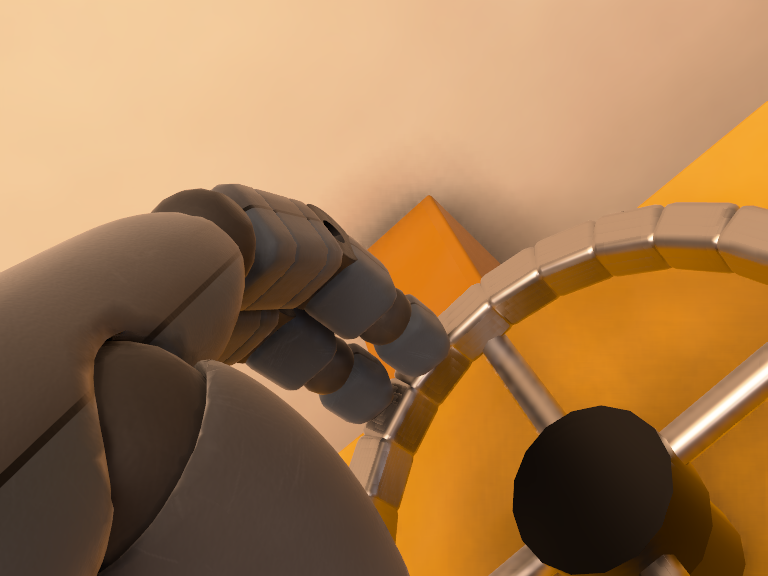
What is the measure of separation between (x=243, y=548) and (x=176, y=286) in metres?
0.033

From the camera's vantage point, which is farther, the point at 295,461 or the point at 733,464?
the point at 733,464

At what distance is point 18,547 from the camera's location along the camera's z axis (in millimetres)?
54

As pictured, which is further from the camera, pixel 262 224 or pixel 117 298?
pixel 262 224

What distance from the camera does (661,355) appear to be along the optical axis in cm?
19.9

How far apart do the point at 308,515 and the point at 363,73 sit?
0.340 meters

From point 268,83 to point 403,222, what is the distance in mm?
105

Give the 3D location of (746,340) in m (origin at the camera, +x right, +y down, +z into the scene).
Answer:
(0.091, 0.013, 0.185)

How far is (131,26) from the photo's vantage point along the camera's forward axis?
1.135 feet

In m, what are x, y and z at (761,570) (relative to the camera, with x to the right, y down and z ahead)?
(0.080, 0.060, 0.155)

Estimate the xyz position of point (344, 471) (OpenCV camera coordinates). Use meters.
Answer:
(-0.004, 0.020, 0.081)

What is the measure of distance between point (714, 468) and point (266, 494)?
0.450ft

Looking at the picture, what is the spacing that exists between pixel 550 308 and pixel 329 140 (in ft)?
0.679

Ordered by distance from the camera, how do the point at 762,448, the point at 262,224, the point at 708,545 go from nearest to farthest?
1. the point at 262,224
2. the point at 708,545
3. the point at 762,448

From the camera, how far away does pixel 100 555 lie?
6.4 cm

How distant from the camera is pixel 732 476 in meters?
0.169

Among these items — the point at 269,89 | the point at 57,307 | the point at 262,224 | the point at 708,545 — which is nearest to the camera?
the point at 57,307

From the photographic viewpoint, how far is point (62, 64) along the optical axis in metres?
0.348

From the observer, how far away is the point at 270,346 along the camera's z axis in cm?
16.2

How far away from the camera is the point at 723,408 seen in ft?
0.455

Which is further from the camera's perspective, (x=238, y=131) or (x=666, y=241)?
(x=238, y=131)

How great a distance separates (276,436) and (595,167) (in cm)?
41.5

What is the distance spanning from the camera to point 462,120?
415 millimetres
